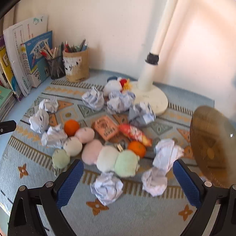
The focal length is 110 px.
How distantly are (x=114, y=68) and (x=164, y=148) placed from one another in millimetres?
345

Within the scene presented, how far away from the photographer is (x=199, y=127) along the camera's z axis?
0.300 meters

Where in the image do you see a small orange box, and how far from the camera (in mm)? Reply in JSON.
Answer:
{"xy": [105, 128], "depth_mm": 247}

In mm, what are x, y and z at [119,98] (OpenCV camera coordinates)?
(4, -50, 282)

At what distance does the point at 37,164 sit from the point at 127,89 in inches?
12.86

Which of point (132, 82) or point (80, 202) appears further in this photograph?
point (132, 82)

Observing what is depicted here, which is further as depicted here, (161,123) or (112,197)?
(161,123)

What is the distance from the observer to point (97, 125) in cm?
25.1

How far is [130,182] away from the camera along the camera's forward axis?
19.3 centimetres

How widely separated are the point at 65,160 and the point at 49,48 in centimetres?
40.7

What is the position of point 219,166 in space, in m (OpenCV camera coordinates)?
(0.318, 0.144, 0.216)

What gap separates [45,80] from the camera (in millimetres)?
388

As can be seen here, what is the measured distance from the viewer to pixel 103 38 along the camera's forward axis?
1.071ft

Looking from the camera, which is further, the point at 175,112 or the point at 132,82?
the point at 132,82

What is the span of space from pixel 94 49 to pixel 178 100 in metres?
0.377

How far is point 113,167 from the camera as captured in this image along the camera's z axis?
0.610ft

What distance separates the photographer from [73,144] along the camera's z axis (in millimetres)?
194

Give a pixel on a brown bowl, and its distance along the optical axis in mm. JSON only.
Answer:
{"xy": [214, 145], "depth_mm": 266}

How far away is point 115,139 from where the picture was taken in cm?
24.9
